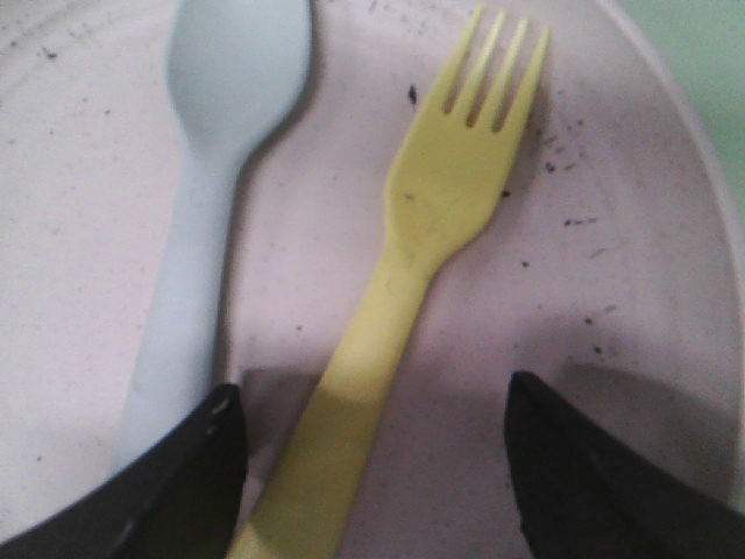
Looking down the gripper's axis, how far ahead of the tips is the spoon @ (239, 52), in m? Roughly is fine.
0.03 m
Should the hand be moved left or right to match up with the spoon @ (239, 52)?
left
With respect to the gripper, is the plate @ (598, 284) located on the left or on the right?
right
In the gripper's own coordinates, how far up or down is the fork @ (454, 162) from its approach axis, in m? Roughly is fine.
up: 0.05 m
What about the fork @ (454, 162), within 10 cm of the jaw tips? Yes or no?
yes
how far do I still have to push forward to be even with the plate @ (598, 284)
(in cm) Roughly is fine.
2 cm
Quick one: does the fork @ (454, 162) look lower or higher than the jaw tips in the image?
higher
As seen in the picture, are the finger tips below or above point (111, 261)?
below
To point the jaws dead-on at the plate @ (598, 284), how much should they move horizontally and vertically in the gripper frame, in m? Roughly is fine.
right: 0.05 m / up: 0.02 m
